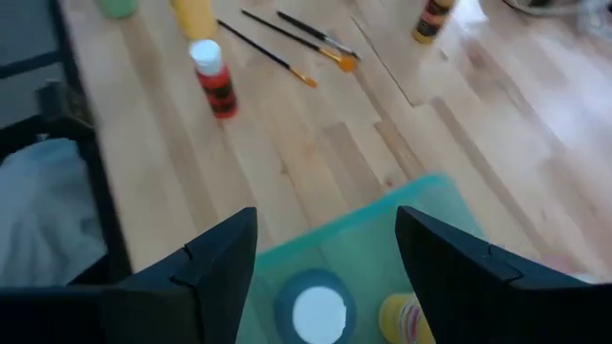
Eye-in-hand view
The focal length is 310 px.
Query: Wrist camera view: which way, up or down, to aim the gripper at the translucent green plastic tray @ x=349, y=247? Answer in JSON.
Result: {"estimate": "down"}
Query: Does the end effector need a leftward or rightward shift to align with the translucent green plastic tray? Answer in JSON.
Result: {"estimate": "right"}
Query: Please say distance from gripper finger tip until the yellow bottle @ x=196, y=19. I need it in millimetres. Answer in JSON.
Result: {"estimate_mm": 375}
